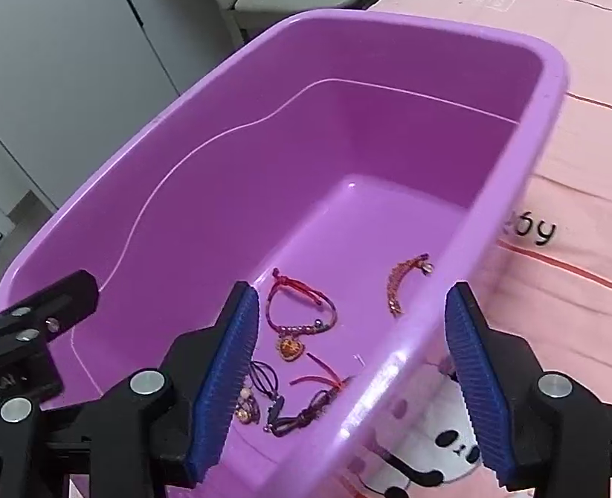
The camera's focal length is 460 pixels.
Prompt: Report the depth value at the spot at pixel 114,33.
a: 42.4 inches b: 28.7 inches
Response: a

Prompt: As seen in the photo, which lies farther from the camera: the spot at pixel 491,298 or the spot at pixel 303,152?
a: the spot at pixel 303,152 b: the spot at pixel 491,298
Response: a

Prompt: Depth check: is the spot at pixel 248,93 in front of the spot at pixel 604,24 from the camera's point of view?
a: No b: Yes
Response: b

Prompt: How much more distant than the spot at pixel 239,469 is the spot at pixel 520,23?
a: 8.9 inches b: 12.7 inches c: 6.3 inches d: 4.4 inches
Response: a

